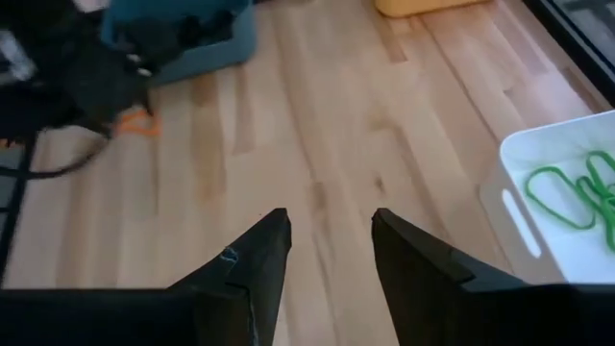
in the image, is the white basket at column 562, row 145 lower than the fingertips No
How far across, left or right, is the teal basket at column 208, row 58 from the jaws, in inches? Left: 5.8 in
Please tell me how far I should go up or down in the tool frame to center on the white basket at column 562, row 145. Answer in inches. Down: 1.0 in
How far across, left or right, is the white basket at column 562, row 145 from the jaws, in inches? Right: 9.1 in
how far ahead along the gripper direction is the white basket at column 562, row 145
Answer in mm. 185 mm
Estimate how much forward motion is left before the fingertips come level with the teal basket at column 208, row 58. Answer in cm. 36.1 cm
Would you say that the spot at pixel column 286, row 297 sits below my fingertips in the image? Yes
